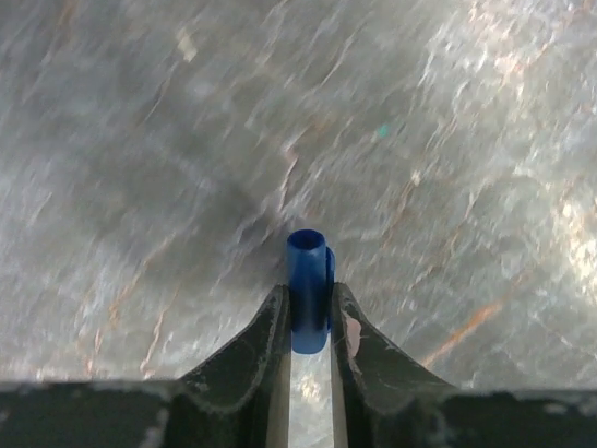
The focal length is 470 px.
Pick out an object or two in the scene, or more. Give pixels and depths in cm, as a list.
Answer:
- small blue cap [310,259]: 12.9 cm

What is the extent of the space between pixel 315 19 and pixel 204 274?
0.265 feet

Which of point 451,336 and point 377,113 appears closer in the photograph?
point 377,113

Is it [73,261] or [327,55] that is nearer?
[327,55]

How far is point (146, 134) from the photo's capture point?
125 mm

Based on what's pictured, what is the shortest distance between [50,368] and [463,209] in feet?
0.482

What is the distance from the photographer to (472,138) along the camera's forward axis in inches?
5.27

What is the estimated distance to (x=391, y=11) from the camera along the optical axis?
0.115m

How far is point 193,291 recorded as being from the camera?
15.1 cm

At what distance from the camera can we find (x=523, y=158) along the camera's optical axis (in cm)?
13.9

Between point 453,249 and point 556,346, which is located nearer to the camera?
point 453,249

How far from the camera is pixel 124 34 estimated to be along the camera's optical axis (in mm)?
113

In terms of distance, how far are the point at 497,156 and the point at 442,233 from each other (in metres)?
0.029

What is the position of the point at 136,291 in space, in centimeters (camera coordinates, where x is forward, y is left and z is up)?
(14.9, 5.1, -2.1)

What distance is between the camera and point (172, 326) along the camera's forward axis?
0.158m

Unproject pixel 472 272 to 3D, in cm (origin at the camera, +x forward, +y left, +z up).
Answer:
(15.9, -5.9, -1.7)

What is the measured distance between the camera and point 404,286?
159 millimetres

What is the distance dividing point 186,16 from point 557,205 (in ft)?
0.403
